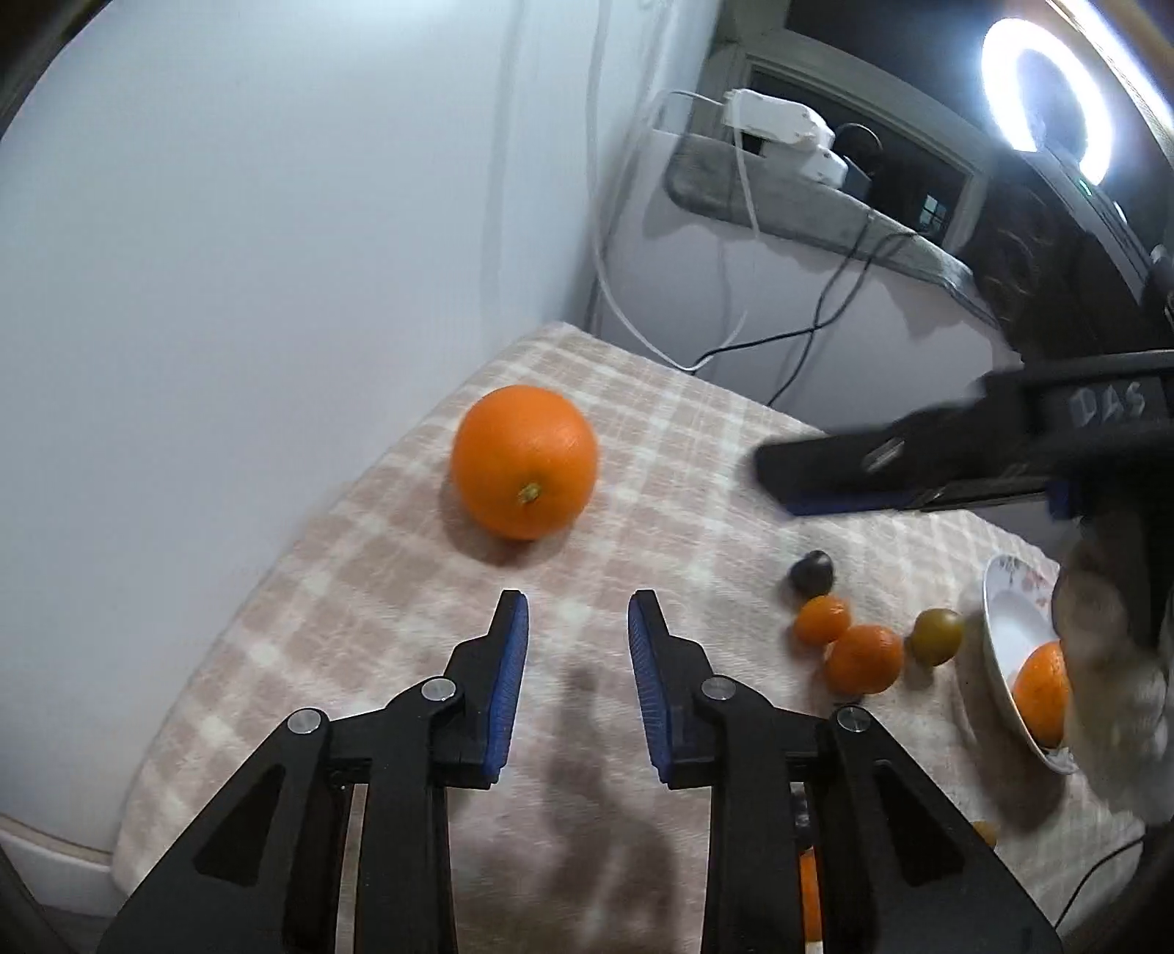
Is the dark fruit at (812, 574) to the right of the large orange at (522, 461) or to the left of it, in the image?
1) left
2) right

2

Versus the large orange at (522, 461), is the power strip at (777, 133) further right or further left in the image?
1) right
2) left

1

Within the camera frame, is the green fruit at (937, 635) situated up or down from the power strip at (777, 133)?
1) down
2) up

1

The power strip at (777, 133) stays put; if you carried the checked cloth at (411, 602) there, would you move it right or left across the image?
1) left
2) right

2

